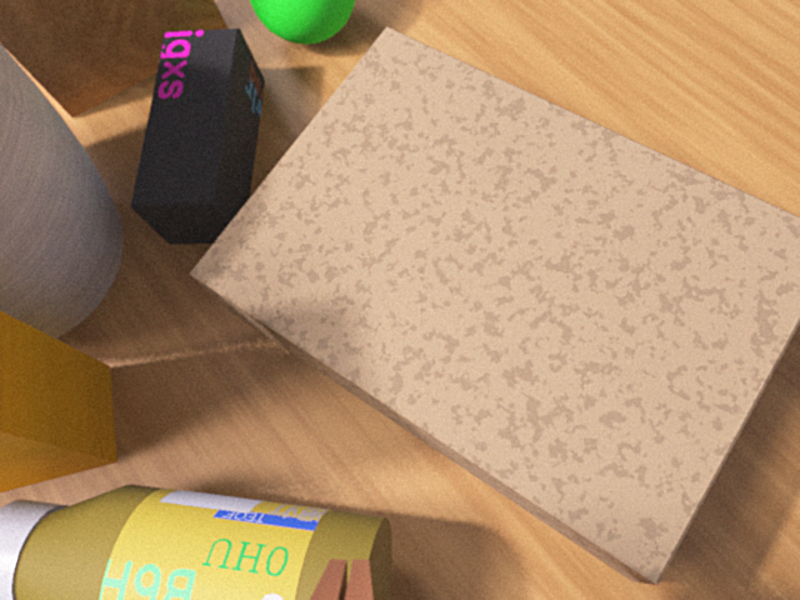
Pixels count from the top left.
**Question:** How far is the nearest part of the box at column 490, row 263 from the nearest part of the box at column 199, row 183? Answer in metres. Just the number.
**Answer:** 0.012

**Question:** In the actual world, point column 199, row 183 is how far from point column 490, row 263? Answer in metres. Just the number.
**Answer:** 0.097

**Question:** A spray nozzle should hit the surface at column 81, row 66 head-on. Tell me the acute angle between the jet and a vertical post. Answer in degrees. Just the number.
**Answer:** 90

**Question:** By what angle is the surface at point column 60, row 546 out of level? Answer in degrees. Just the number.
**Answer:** 29

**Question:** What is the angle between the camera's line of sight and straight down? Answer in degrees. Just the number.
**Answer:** 22

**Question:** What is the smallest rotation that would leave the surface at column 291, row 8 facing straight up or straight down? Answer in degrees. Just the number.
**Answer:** 65

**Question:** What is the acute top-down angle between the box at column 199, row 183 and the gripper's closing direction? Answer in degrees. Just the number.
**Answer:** 88

